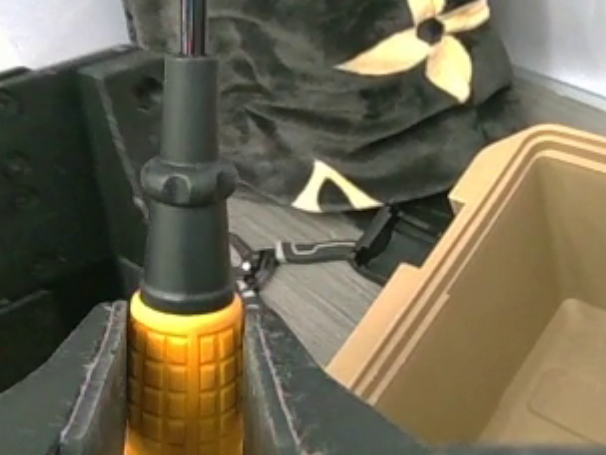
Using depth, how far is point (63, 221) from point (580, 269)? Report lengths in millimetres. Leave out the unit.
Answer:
440
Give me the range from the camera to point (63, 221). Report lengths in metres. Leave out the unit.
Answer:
0.181
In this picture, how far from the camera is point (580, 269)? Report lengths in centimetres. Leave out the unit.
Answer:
54.9
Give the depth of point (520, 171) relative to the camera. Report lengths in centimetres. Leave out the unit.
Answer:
48.0
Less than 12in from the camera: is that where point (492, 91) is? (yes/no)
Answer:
No.
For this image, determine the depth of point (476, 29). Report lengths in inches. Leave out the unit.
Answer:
25.1
